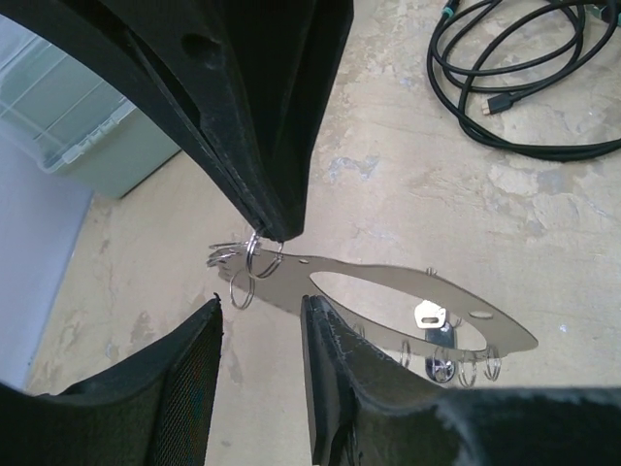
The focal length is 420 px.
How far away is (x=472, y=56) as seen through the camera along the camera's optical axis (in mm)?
445

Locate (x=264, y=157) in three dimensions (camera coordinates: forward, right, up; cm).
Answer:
(11.7, -1.3, 2.1)

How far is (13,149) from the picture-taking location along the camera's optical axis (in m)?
0.581

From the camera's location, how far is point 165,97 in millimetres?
100

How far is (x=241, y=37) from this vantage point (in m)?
0.097

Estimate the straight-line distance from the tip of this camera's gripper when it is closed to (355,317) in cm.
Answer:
25.1

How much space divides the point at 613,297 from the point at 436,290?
0.120m

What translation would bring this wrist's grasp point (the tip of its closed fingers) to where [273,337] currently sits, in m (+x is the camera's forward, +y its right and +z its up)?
(0.251, -0.021, -0.075)

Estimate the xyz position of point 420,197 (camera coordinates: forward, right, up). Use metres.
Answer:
(0.398, 0.103, 0.033)

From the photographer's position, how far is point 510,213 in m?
0.355

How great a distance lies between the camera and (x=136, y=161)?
0.564 metres

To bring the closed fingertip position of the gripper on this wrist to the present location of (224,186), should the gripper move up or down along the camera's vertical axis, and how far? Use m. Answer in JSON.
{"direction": "up", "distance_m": 0.040}

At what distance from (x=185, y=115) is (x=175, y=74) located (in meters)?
0.014

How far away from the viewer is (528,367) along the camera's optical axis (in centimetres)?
30.1

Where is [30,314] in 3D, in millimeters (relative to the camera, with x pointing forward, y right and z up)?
(574, -403, -117)

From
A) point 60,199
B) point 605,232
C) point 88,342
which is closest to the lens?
point 605,232

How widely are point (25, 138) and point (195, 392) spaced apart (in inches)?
20.53

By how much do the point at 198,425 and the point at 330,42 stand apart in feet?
0.375

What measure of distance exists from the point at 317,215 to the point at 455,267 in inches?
5.92

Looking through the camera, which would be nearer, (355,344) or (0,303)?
(355,344)

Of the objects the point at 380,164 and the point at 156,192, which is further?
the point at 156,192

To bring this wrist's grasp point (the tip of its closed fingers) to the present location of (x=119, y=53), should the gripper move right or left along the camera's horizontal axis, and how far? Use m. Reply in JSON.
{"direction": "left", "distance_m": 0.026}

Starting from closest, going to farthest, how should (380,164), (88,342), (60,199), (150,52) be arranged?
(150,52), (380,164), (88,342), (60,199)

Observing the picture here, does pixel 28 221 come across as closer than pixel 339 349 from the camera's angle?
No

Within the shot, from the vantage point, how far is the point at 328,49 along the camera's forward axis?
128mm

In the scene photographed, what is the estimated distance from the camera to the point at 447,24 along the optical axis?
0.468 metres
